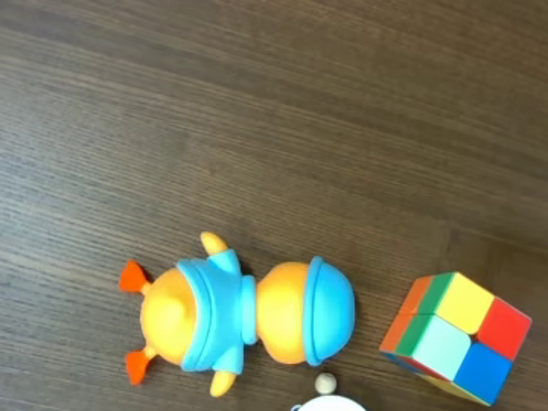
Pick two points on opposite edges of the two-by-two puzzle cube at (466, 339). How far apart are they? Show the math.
True size: about 6.5 cm
Edge pixels: (401, 305), (510, 362)
Size in the image = sqrt((510 - 401)^2 + (362 - 305)^2) = 123 px
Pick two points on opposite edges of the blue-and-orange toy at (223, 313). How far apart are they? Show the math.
True size: about 9.9 cm
Edge pixels: (141, 321), (353, 302)
Size in the image = sqrt((353 - 141)^2 + (321 - 302)^2) = 213 px
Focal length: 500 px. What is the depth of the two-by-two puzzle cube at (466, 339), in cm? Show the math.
Distance = focal length * true size / size in the image = 500 * 6.5 / 123 = 26.4 cm
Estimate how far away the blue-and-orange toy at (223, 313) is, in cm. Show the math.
Distance = focal length * true size / size in the image = 500 * 9.9 / 213 = 23.2 cm
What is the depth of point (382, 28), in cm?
30.4
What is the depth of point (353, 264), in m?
0.288
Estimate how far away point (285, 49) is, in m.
0.290
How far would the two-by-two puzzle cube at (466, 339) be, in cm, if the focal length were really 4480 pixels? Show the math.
Distance = focal length * true size / size in the image = 4480 * 6.5 / 123 = 236.7 cm
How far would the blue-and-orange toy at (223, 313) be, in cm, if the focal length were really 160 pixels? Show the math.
Distance = focal length * true size / size in the image = 160 * 9.9 / 213 = 7.4 cm
